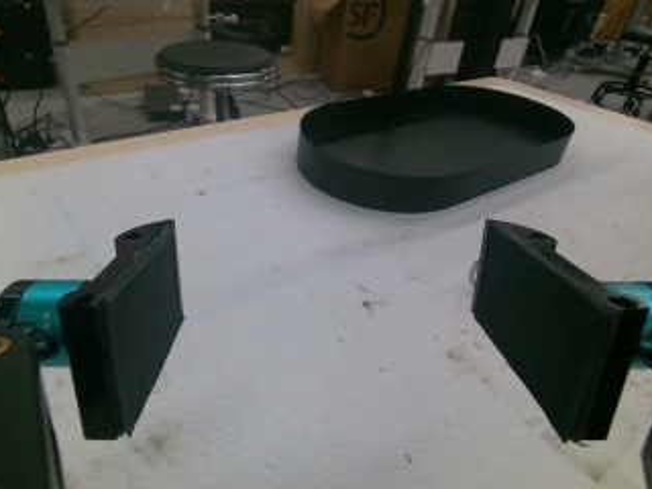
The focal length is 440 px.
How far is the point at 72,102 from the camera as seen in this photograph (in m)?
1.525

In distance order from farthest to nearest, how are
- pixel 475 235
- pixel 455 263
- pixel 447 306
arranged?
1. pixel 475 235
2. pixel 455 263
3. pixel 447 306

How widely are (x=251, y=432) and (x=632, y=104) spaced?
3.439 m

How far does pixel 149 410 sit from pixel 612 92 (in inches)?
137.00

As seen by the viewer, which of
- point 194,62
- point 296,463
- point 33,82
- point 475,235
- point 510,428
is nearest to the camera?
point 296,463

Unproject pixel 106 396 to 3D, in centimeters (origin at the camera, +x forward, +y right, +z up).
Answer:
(7.0, -3.6, -2.5)

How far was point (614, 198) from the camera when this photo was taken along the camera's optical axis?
38.7cm

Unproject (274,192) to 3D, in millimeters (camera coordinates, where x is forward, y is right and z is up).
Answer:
(335, -40, 39)

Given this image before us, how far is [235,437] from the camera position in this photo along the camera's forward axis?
0.570ft

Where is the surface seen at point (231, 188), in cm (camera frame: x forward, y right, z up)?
(33.4, -7.3, 4.3)

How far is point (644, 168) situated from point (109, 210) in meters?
0.482

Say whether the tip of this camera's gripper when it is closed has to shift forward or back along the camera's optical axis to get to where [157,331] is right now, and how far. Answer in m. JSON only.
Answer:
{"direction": "back", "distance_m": 0.027}

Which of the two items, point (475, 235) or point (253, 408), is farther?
point (475, 235)

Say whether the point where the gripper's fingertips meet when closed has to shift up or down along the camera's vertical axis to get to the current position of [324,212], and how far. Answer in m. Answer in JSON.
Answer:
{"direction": "up", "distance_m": 0.030}

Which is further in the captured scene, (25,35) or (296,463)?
(25,35)

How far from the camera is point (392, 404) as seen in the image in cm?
19.6

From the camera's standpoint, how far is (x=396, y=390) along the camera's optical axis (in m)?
0.202

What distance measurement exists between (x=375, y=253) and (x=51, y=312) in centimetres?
22.7

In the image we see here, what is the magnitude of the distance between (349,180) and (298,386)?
16.8cm

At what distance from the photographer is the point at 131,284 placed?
7.5 centimetres

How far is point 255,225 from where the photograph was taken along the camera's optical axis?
0.296m

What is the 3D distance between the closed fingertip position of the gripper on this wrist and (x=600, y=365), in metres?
0.060

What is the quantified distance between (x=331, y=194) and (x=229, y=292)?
0.423ft

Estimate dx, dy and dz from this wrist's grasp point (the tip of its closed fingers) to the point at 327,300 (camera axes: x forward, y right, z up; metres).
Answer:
(0.131, 0.000, -0.023)

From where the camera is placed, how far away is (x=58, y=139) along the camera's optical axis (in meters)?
1.676

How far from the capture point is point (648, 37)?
2724 millimetres

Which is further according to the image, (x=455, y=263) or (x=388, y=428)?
(x=455, y=263)
